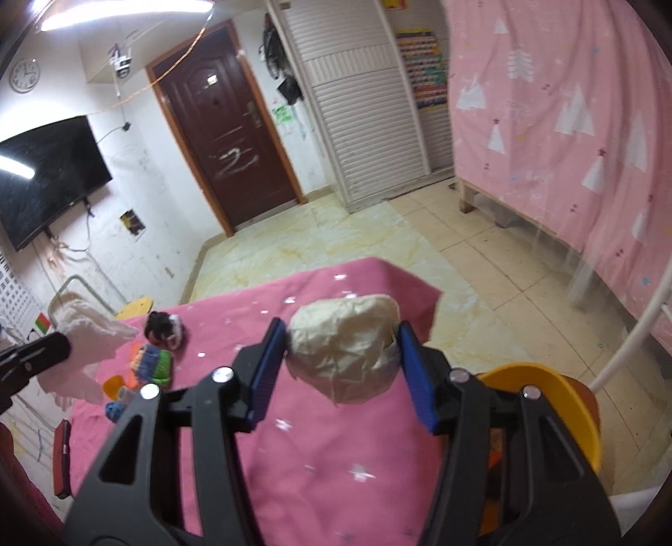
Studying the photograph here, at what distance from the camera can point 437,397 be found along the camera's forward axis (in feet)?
0.227

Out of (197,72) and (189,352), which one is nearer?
(189,352)

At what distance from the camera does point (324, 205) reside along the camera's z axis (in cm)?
229.7

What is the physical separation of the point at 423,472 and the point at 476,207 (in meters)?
1.674

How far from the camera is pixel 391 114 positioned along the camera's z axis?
1.637 meters

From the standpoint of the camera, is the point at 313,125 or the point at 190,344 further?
the point at 313,125

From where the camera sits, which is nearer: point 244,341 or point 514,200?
point 244,341

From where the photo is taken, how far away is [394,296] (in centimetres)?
25.5

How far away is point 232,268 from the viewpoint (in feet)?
6.464

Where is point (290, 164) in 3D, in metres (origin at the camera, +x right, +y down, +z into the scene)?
(-0.465, -0.935, 2.242)

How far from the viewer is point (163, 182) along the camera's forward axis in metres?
1.933

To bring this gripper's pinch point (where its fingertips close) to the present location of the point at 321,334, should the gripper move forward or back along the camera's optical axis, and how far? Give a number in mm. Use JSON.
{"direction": "back", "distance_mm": 27}

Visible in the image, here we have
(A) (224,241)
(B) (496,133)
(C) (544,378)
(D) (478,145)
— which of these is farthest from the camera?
(A) (224,241)

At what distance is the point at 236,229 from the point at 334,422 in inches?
103.36

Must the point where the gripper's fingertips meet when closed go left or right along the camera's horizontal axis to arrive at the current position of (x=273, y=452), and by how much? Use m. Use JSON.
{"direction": "left", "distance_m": 0.051}

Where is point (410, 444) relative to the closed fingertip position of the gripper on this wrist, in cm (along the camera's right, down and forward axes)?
(4.5, 8.2, 0.7)

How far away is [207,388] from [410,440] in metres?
0.138

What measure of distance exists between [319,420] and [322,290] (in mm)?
141

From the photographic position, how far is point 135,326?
34.8cm

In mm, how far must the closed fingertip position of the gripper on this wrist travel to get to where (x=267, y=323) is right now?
158

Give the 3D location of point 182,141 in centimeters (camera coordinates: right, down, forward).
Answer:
(-143.3, -112.2, 184.2)

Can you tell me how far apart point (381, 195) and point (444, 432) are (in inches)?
80.02

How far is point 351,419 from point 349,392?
0.083 m

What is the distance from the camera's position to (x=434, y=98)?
1643mm

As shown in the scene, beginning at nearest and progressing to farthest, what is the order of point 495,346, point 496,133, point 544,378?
point 544,378 → point 495,346 → point 496,133

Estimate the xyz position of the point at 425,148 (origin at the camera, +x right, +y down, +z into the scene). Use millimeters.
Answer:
(672, -923, 1820)

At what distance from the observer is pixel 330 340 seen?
100mm
